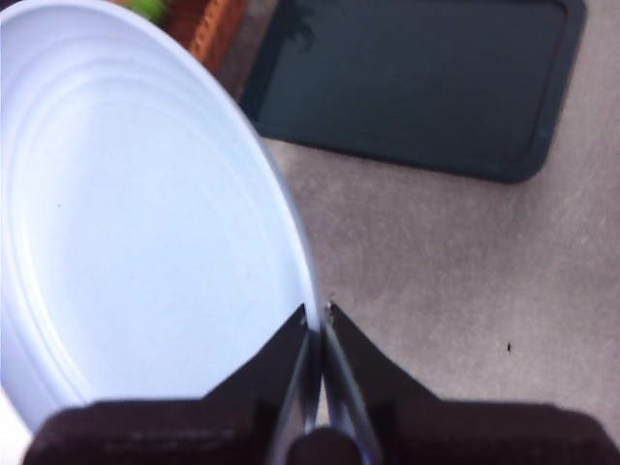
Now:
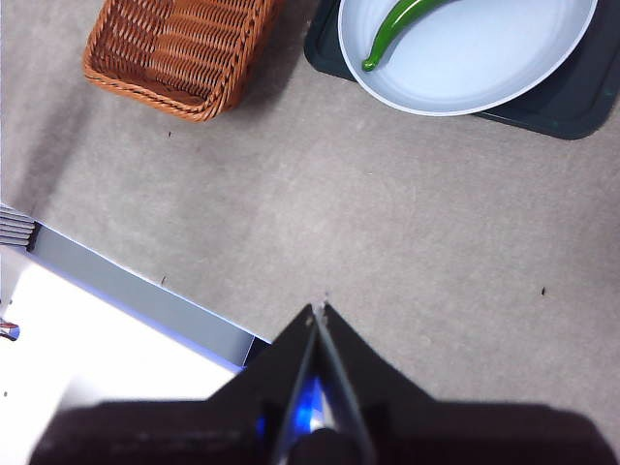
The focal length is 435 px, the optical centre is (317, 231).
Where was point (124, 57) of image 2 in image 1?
hidden
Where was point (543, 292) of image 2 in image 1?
[509, 348]
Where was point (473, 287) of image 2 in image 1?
[434, 349]
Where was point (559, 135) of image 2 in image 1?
[500, 179]
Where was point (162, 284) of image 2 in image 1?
hidden
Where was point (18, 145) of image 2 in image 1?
out of view
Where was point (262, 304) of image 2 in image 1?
hidden
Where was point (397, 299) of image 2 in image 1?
hidden
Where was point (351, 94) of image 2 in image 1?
[288, 155]
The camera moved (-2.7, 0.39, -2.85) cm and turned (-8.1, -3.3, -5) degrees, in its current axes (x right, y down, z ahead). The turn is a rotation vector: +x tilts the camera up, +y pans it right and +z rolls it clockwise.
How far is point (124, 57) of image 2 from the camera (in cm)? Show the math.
Match in image 1: hidden, so can't triangulate
Estimated depth: about 47.1 cm
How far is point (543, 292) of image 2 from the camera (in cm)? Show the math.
Match in image 1: (509, 348)
Lens distortion: small
Corrected for the turn = (509, 348) rotated by (8.1, 3.3, 5) degrees = (525, 303)
Shift in x = 525 - 543 = -18 px
Pixels from centre = 525 - 317 = 208 px
Depth = (focal length * move right - pixels from centre * move ahead) / shift = (435 * (-2.7) - 208 * (-2.85)) / (-18) = (-1174.5 - (-592.8)) / (-18) = -581.7 / (-18) = 32.3 cm
